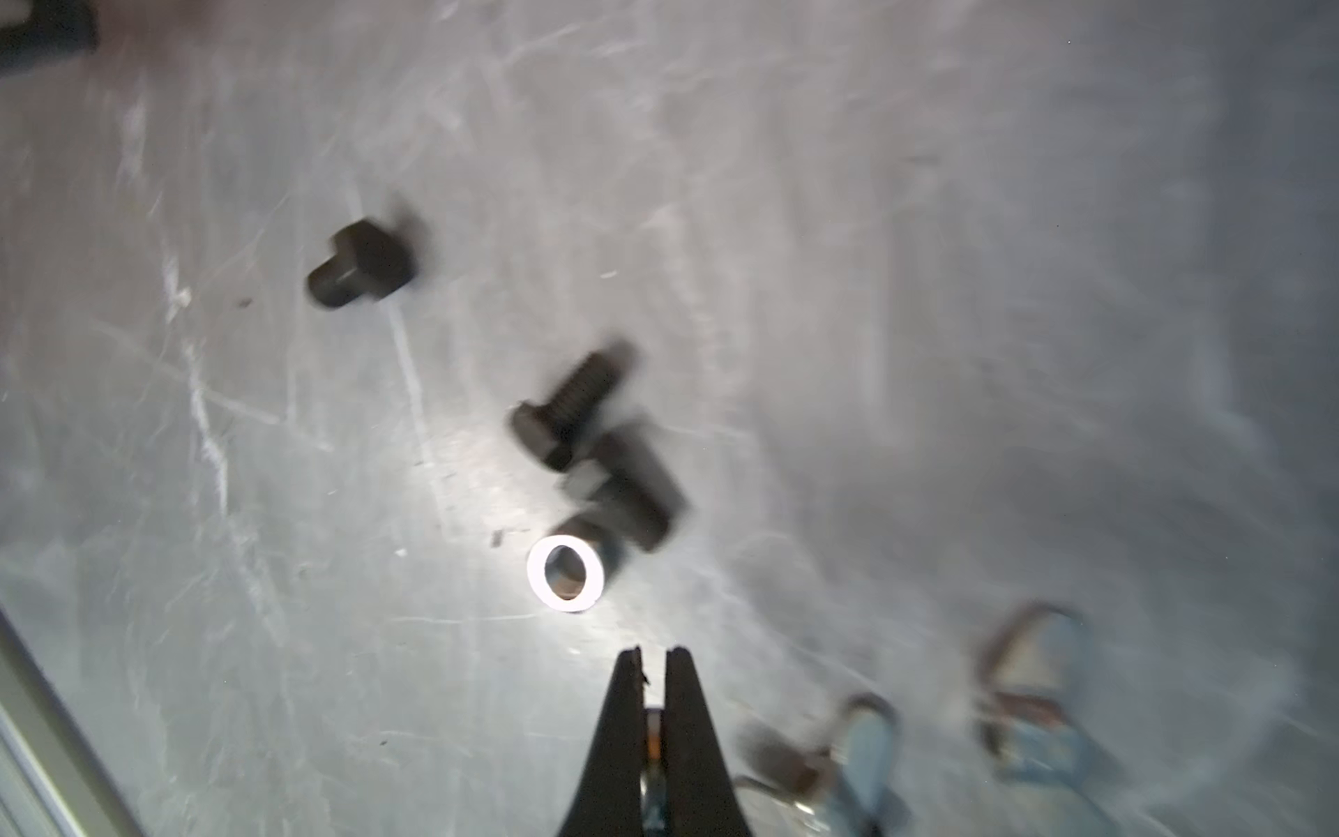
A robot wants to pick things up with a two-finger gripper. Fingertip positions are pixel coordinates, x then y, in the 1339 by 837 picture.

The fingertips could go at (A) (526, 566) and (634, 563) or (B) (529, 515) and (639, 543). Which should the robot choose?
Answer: A

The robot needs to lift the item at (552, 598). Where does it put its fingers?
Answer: [[534, 500], [626, 619]]

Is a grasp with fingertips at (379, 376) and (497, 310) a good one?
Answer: No

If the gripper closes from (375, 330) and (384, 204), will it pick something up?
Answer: Yes

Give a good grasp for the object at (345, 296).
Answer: [[322, 219], [426, 338]]

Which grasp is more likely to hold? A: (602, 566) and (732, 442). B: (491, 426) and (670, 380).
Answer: B

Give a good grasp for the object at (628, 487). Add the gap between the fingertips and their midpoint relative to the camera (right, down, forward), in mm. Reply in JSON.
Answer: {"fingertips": [[546, 487], [653, 446]], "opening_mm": 38, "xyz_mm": [-18, 18, 147]}

